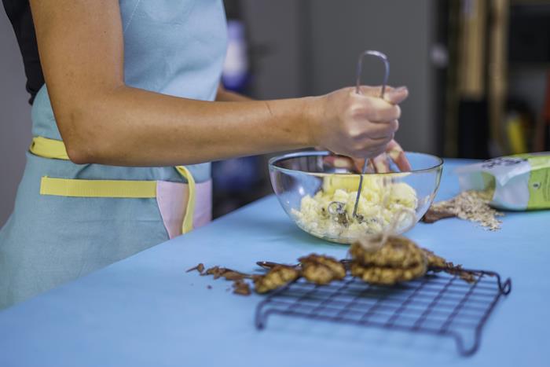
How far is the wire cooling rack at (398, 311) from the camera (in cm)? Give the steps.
Edge pixels: (255, 318), (493, 311)
True span ≈ 27.2 cm
Span in the image = √((493 - 255)² + (318 - 311)²) = 238 px
Focal length ≈ 630 px
Distance from the camera = focal length × true span / span in the image = 630 × 27.2 / 238 = 72.0 cm
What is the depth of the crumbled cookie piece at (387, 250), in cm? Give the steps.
Edge pixels: (350, 249), (424, 253)
True span ≈ 8.9 cm
Span in the image = √((424 - 350)² + (253 - 249)²) = 74 px
Distance from the camera = focal length × true span / span in the image = 630 × 8.9 / 74 = 75.8 cm
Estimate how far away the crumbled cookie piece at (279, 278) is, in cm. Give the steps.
Edge pixels: (255, 291), (299, 268)
True span ≈ 6.1 cm
Span in the image = √((299 - 255)² + (291 - 268)²) = 50 px
Distance from the camera = focal length × true span / span in the image = 630 × 6.1 / 50 = 76.9 cm
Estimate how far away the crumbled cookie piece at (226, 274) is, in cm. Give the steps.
Edge pixels: (205, 270), (250, 278)
True span ≈ 6.2 cm
Span in the image = √((250 - 205)² + (278 - 270)²) = 46 px
Distance from the camera = focal length × true span / span in the image = 630 × 6.2 / 46 = 84.9 cm
